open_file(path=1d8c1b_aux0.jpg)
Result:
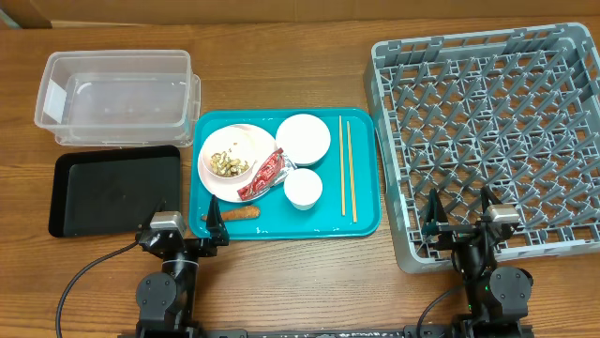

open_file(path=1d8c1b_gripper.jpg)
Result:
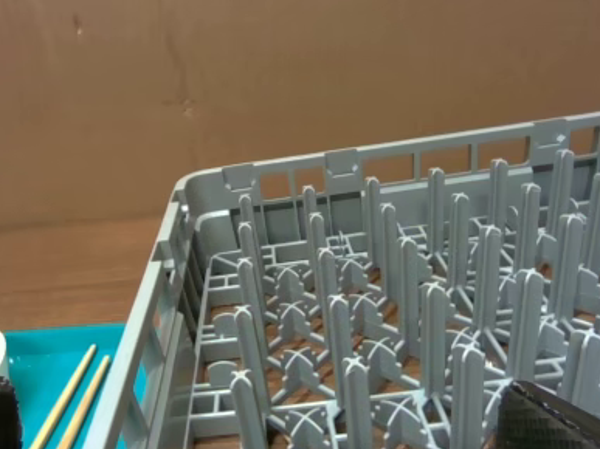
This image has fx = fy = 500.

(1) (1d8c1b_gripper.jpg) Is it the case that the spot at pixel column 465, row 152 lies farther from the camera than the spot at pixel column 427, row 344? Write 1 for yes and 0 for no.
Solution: 1
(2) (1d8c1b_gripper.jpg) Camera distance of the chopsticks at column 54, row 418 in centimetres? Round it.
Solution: 33 centimeters
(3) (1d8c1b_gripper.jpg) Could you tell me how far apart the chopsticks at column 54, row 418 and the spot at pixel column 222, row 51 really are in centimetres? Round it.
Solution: 41 centimeters
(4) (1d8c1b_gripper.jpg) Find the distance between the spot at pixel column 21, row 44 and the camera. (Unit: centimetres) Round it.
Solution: 56 centimeters
